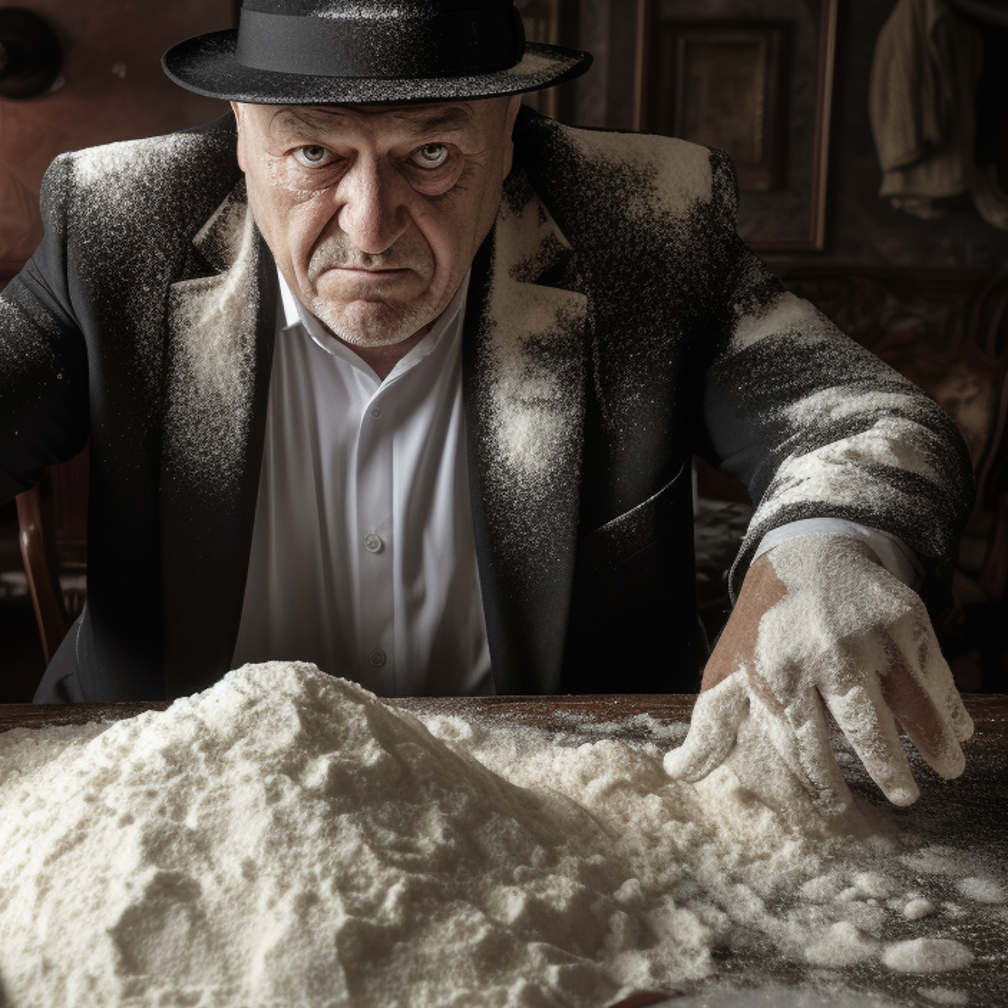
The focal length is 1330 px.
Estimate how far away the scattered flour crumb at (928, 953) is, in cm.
86.2
